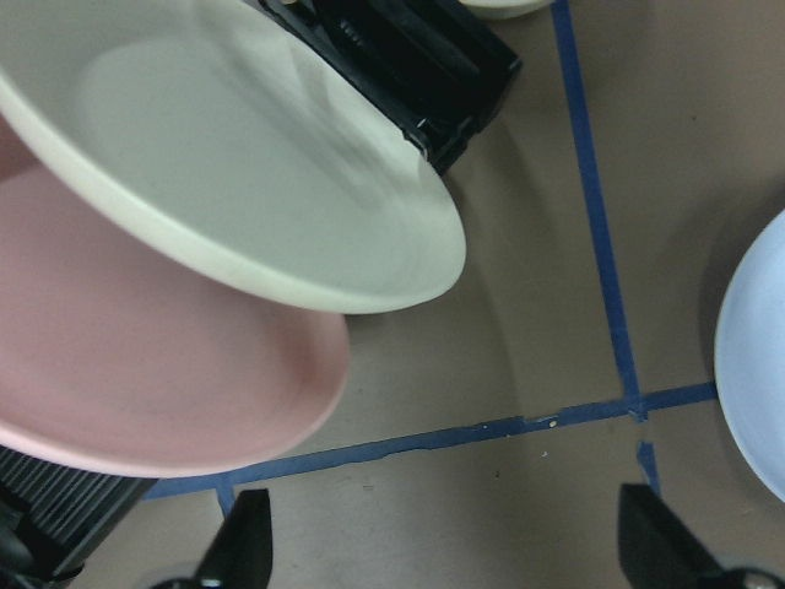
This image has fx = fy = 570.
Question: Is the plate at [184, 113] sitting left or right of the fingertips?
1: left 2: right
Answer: 1

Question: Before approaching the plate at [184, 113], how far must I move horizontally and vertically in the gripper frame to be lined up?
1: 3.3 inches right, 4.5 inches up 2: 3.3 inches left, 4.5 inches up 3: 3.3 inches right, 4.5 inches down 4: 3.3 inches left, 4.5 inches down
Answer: 2

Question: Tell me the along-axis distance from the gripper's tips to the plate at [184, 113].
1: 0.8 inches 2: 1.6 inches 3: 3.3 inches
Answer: 2

